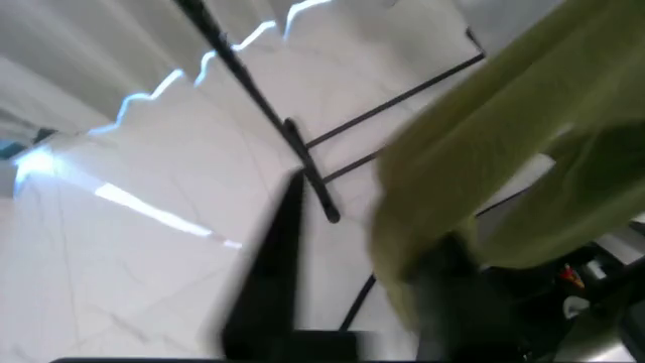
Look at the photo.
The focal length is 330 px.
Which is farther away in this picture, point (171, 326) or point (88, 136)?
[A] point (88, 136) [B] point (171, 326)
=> [A]
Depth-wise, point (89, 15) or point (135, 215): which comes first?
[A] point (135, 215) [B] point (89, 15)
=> [B]
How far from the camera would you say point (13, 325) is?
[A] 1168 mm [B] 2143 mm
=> [A]
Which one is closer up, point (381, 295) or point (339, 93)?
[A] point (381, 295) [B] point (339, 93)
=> [A]
